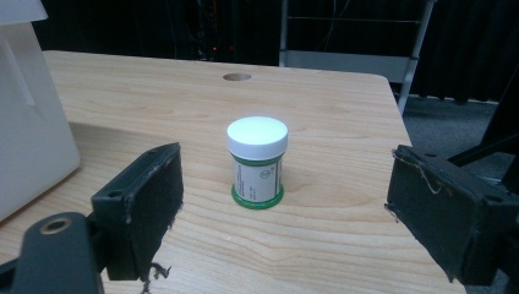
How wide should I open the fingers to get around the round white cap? 3.7 centimetres
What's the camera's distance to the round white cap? 16.8 centimetres
